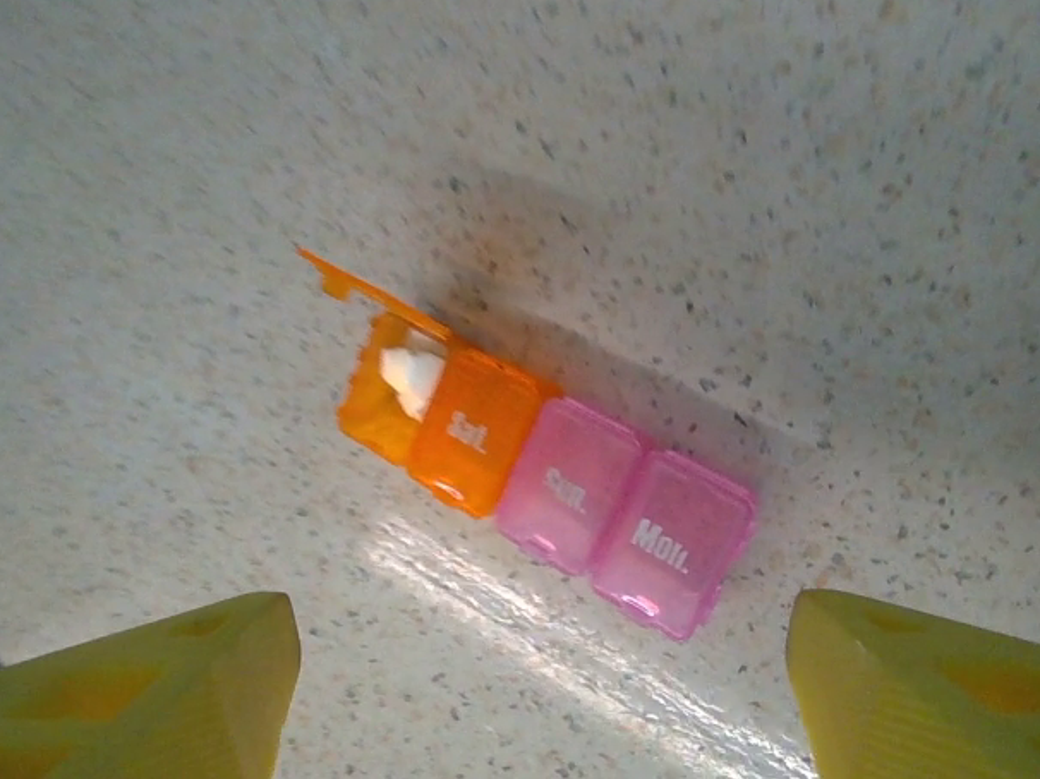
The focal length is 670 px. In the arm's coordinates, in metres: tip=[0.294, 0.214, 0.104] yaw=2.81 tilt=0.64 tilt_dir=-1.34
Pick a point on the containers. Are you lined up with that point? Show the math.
Containers: at (546, 464)
Where the gripper would land if it went straight down: (651, 542)
Offset right in the image ≈ -0.025 m
Offset up in the image ≈ 0.018 m
Image right, in the arm's axes = (cos(yaw), sin(yaw)) = (cos(2.81), sin(2.81)) = (-0.946, 0.326)
Image up, in the arm's axes = (-sin(yaw), cos(yaw)) = (-0.326, -0.946)
Move = offset right × image right + offset up × image up = -0.025 × (-0.946, 0.326) + 0.018 × (-0.326, -0.946) = (0.018, -0.025) m
New position = tip + move = (0.294, 0.214) + (0.018, -0.025) = (0.312, 0.189) m
Distance to move = √(0.018² + (-0.025)²) = 0.031 m
Lined up (within 0.02 m)? 0.031 ≥ 0.02, so no
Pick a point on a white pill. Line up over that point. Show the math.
White pill: at (407, 376)
Where the gripper would land if it went straight down: (651, 542)
Offset right in the image ≈ -0.069 m
Offset up in the image ≈ 0.042 m
Image right, in the arm's axes = (cos(yaw), sin(yaw)) = (cos(2.81), sin(2.81)) = (-0.946, 0.326)
Image up, in the arm's axes = (-sin(yaw), cos(yaw)) = (-0.326, -0.946)
Move = offset right × image right + offset up × image up = -0.069 × (-0.946, 0.326) + 0.042 × (-0.326, -0.946) = (0.052, -0.062) m
New position = tip + move = (0.294, 0.214) + (0.052, -0.062) = (0.346, 0.152) m
Distance to move = √(0.052² + (-0.062)²) = 0.081 m
Lined up to begin with (within 0.02 m)? 0.081 ≥ 0.02, so no
